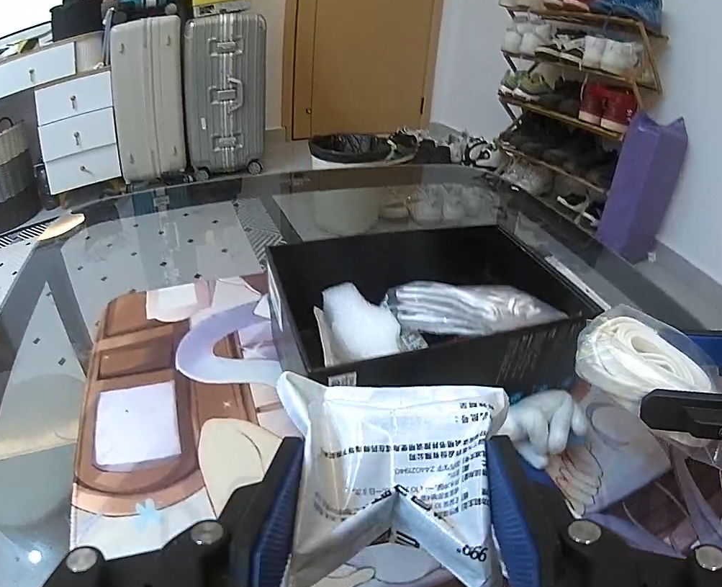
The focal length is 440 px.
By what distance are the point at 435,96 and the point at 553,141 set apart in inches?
44.63

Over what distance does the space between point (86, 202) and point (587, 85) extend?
2.06 m

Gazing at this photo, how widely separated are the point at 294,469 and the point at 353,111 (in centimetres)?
255.6

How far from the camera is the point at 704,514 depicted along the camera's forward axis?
18.4 centimetres

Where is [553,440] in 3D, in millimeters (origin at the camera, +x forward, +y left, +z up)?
(212, -103, -78)

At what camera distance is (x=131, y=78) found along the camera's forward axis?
1438 millimetres

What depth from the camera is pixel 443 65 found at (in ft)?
7.76

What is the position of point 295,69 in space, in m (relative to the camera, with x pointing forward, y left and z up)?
(2.138, 0.366, 1.199)

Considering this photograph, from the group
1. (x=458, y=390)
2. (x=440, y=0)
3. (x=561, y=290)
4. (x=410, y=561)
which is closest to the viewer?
(x=458, y=390)

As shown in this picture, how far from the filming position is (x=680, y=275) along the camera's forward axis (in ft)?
4.29

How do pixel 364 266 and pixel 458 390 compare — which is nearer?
pixel 458 390

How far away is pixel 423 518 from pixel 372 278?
0.684ft

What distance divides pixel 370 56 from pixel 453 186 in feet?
6.60

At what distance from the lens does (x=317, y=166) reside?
1262mm

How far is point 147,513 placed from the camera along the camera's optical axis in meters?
0.19

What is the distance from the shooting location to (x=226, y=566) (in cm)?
6.9

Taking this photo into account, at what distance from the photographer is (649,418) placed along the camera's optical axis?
0.15m

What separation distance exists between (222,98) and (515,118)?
128.1 centimetres

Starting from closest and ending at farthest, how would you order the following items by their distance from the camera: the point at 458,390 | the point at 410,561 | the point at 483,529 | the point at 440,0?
1. the point at 483,529
2. the point at 458,390
3. the point at 410,561
4. the point at 440,0

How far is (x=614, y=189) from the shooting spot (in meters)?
1.30

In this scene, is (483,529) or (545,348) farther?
(545,348)

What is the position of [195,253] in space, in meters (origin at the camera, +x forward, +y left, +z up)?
(0.421, 0.166, 0.042)

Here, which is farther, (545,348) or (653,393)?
(545,348)
